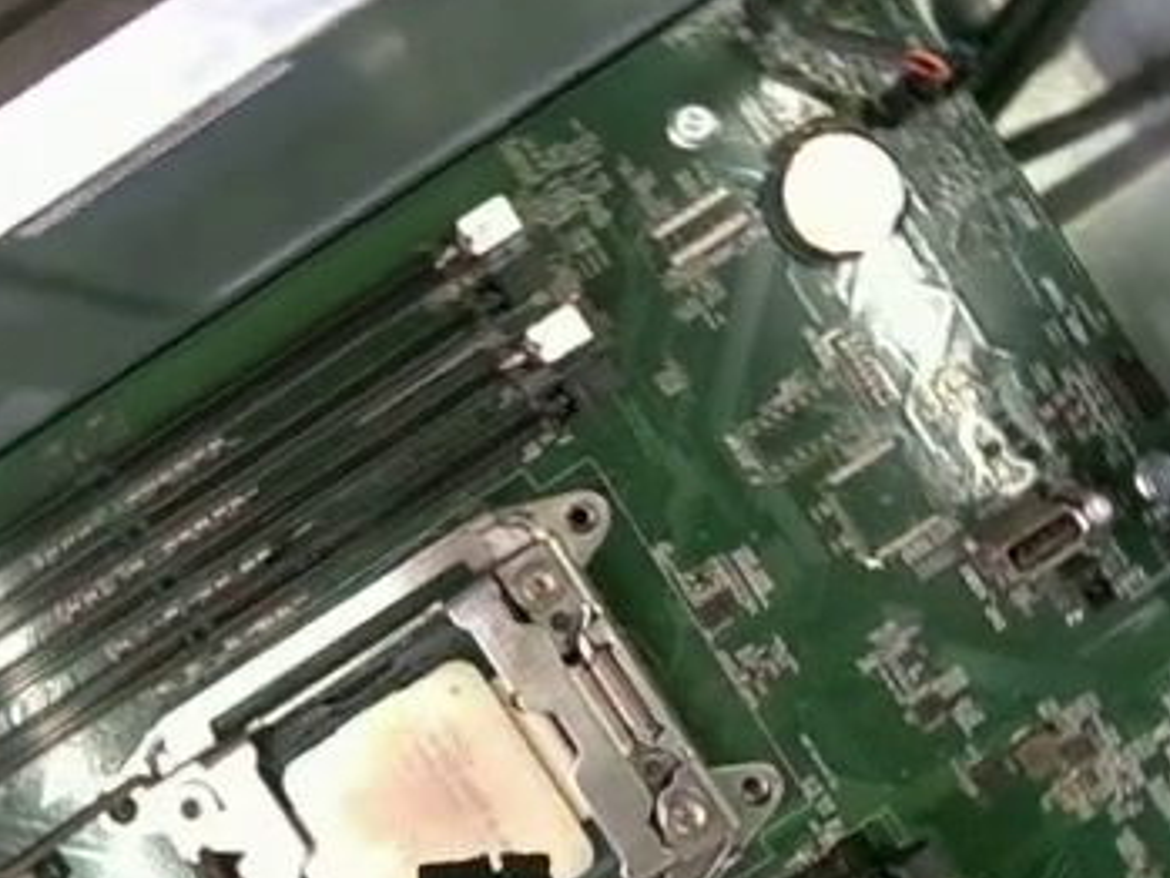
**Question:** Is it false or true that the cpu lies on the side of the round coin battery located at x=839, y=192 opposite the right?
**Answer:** True.

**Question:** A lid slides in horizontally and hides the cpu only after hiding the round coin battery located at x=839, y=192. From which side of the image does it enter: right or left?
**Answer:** Right.

